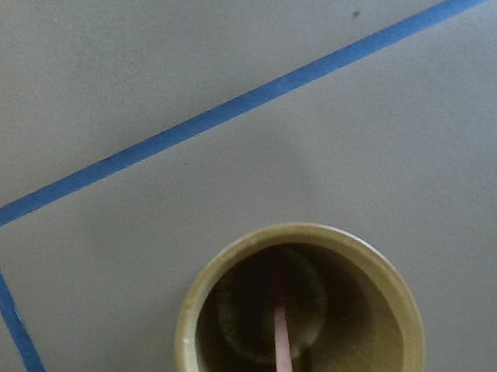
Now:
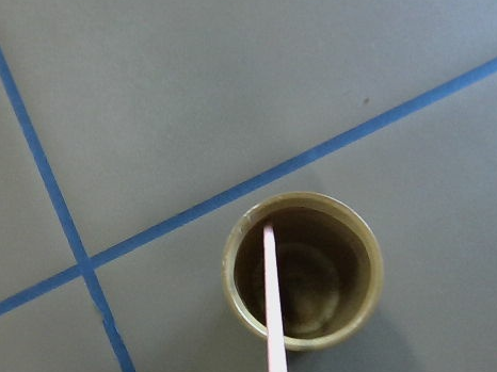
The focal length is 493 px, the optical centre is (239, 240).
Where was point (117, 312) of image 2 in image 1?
[18, 292]
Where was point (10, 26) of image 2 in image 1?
out of view
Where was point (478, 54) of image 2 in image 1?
out of view
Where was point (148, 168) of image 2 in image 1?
[59, 97]
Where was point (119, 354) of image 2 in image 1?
[22, 347]
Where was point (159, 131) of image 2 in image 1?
[73, 44]
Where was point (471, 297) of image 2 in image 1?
[476, 277]
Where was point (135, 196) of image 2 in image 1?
[41, 135]
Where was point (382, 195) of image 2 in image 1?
[371, 143]
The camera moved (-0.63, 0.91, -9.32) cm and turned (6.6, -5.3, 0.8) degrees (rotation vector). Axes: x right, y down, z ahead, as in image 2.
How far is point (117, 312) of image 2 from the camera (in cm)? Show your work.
In image 1: (18, 292)
Lens distortion: small
Corrected for the turn = (18, 292) rotated by (-6.6, 5.3, -0.8) degrees = (68, 350)
Shift in x = 68 − 117 = -49 px
Pixels from centre = 68 − 239 = -171 px
Depth = (focal length × move right − pixels from centre × move ahead) / shift = (493 × (-0.63) − (-171) × (-9.32)) / (-49) = (-310.59 − 1593.72) / (-49) = -1904.31 / (-49) = 38.9 cm
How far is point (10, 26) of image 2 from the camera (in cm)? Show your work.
In image 1: out of view, so can't triangulate
Depth ≈ 42.9 cm
